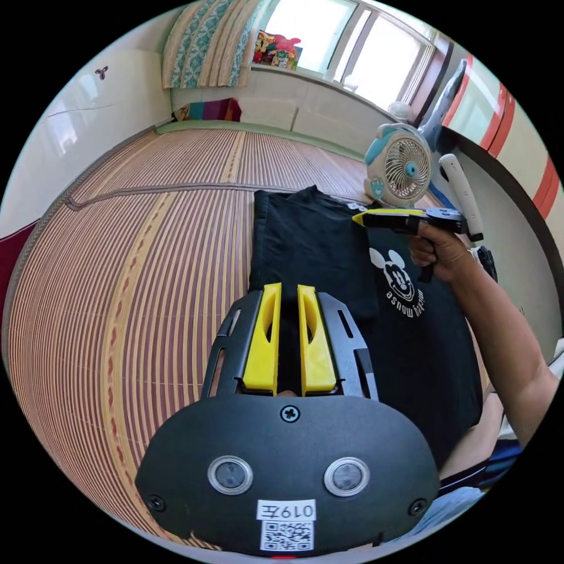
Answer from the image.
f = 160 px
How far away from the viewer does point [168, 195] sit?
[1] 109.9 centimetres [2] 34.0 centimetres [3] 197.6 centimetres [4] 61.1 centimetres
2
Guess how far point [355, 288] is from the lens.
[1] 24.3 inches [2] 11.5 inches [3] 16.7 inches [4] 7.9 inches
2
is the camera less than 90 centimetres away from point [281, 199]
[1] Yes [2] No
1
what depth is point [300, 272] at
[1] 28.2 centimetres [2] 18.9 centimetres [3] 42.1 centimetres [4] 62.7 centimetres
1
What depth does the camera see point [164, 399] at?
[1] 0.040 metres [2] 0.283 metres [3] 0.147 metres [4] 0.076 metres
3
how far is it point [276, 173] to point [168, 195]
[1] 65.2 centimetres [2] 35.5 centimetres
2
